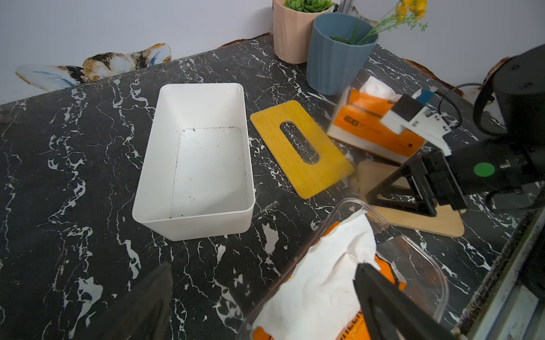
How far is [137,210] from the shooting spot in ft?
0.662

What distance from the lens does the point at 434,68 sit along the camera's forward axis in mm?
573

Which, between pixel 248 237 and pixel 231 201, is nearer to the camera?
pixel 248 237

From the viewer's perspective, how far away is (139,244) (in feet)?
0.864

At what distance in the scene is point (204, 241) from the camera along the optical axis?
0.273m

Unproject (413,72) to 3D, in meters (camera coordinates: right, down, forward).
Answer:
(0.430, -0.256, 0.556)

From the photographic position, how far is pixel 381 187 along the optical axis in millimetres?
285

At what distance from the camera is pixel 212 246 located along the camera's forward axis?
0.889ft

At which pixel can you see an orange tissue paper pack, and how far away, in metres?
(320,279), 0.176 metres

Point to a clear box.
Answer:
(425, 258)

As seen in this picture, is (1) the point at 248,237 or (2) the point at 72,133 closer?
(1) the point at 248,237

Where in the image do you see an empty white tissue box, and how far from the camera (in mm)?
(206, 165), 337 mm

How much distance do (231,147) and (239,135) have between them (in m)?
0.031

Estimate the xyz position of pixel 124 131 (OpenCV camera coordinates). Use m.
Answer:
(-0.268, -0.061, 0.358)

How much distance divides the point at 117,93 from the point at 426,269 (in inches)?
22.91

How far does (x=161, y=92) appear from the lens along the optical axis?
0.294 metres

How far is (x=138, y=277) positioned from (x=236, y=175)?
7.25 inches

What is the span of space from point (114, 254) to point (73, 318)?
0.220ft

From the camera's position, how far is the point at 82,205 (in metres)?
0.282

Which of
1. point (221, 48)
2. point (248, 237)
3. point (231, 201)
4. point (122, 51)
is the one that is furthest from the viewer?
point (221, 48)
